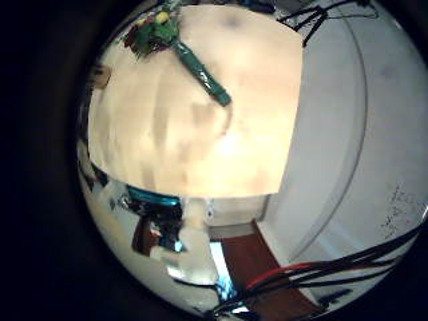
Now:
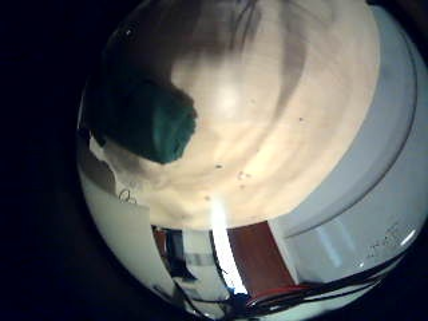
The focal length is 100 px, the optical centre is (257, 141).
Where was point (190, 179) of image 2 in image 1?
[222, 121]
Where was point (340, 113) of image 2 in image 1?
[272, 105]
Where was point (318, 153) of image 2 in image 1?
[269, 122]
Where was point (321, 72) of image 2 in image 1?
[259, 93]
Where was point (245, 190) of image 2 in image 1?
[239, 134]
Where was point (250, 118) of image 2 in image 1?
[241, 104]
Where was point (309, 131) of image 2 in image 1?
[259, 110]
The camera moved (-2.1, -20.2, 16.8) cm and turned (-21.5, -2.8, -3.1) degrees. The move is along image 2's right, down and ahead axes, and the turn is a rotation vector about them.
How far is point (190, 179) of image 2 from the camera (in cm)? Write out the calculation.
Same point in image 1: (222, 121)
Lens distortion: too large to triangulate
Estimated depth ≈ 8.1 cm
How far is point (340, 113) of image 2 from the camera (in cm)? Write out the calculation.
Same point in image 1: (272, 105)
Lens distortion: too large to triangulate
Estimated depth ≈ 9.5 cm
